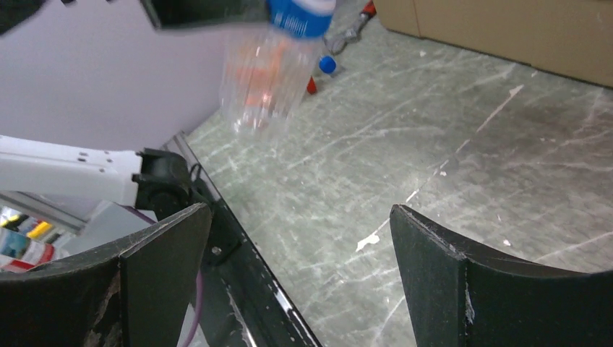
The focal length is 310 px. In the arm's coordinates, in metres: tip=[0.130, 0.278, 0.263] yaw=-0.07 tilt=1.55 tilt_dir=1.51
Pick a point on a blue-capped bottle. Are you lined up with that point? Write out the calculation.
Blue-capped bottle: pixel (273, 53)
Where the gripper would land if lowered straight down: (408, 328)
Offset right in the image ≈ -0.015 m
Offset up in the image ≈ 0.121 m
Image right, in the arm's axes = (cos(yaw), sin(yaw)) = (cos(-0.07), sin(-0.07)) = (0.998, -0.070)
Image up, in the arm's axes = (-sin(yaw), cos(yaw)) = (0.070, 0.998)
Move = offset right × image right + offset up × image up = -0.015 × (0.998, -0.070) + 0.121 × (0.070, 0.998) = (-0.006, 0.122) m
Target = tip + move = (0.130, 0.278) + (-0.006, 0.122) = (0.124, 0.400) m
Distance to move = √((-0.006)² + 0.122²) = 0.122 m
Lined up (within 0.02 m)? 0.122 ≥ 0.02, so no
